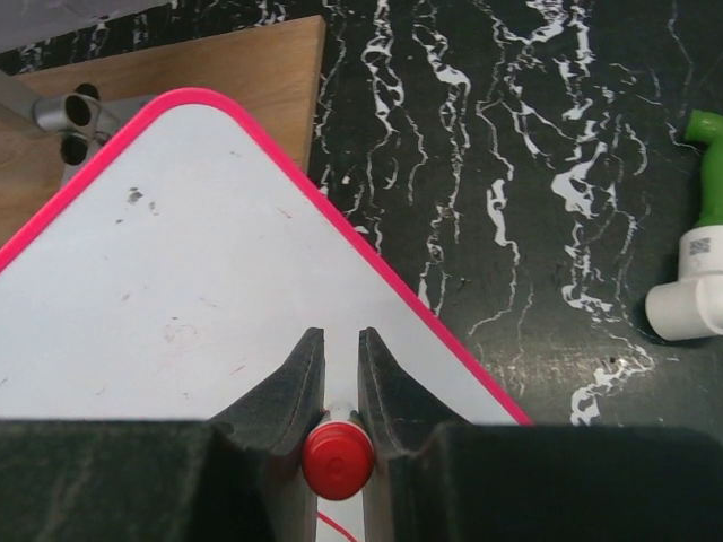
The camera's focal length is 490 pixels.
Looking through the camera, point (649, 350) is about 30.7cm away.
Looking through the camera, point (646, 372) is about 30.4cm away.
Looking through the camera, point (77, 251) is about 18.7cm away.
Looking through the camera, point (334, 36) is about 45.8cm away.
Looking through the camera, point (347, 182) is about 40.7cm away.
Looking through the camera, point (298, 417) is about 8.3cm away.
